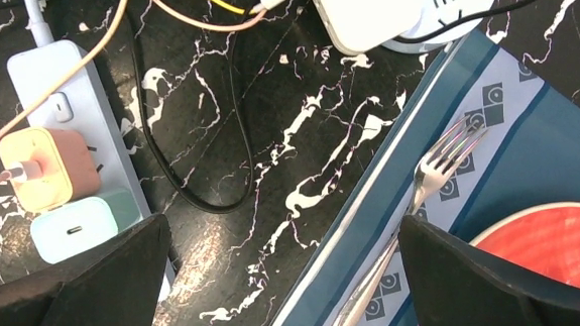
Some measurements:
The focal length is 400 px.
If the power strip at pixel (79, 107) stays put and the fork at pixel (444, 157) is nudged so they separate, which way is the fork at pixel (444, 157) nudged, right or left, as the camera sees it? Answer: right
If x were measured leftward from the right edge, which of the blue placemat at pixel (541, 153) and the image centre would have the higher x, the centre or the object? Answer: the centre
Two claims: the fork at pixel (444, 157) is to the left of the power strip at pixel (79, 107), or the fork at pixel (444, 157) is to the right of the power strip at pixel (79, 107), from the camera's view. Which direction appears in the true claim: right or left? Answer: right
